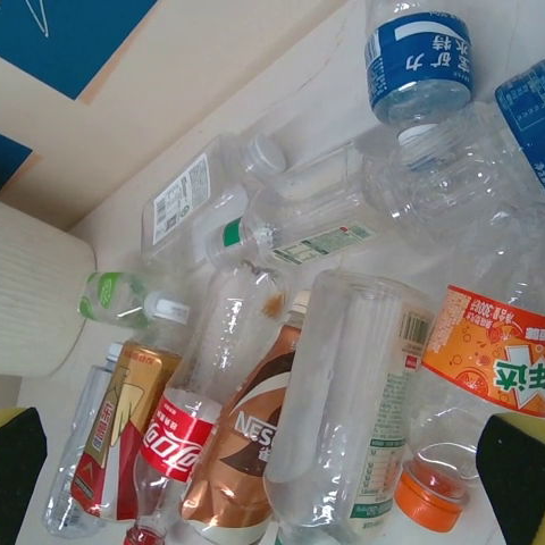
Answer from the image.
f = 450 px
If the fingertips moved straight toward the red cola bottle @ x=172, y=436 and could travel 11 cm, would they reach it? (Y/N) -> N
is the brown coffee bottle @ x=246, y=455 close enough for the fingertips if they can only reach 10 cm? (Y/N) -> N
